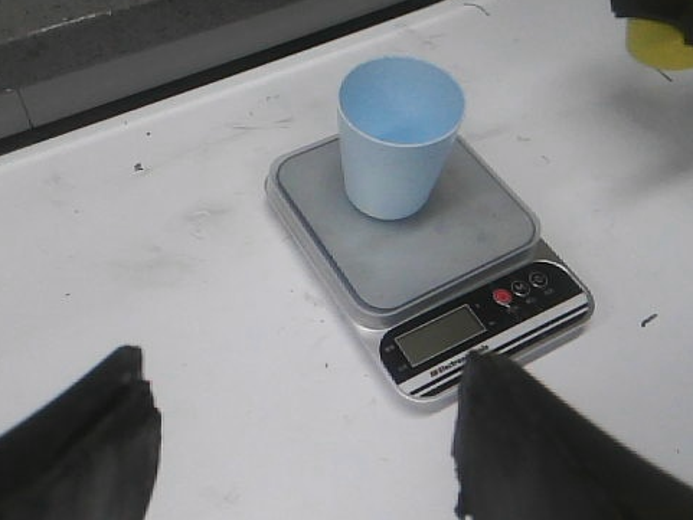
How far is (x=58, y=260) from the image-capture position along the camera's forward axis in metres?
0.474

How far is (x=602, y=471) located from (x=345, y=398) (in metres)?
0.351

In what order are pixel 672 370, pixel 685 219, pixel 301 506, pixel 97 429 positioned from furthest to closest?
pixel 685 219, pixel 672 370, pixel 301 506, pixel 97 429

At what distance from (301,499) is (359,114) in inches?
8.90

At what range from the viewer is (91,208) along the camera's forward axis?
1.643ft

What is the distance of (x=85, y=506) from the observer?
0.089 m

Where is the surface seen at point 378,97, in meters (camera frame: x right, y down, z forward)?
(0.020, -0.101, 0.435)

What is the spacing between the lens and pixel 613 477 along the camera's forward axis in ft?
0.267

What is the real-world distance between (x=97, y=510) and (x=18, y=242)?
1.428ft

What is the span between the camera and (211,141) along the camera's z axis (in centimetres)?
54.6

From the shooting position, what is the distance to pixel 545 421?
93 millimetres

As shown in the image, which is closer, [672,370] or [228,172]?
[672,370]

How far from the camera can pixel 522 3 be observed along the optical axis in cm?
67.3

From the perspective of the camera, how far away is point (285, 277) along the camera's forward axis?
1.561 feet

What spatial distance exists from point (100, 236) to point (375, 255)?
19.5 cm

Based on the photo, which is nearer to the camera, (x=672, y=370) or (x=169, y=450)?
(x=169, y=450)

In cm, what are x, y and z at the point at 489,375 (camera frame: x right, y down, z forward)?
(2.1, 1.7, 10.8)

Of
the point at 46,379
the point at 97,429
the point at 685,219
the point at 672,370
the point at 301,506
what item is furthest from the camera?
the point at 685,219

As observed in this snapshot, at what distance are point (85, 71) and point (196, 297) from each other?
198 mm

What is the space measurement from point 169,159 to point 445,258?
228mm

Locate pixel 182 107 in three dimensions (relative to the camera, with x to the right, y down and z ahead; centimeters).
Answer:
(-13.4, -12.4, 56.7)

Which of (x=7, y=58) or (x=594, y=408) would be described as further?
(x=7, y=58)

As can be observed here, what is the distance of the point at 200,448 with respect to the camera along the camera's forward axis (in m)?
0.405
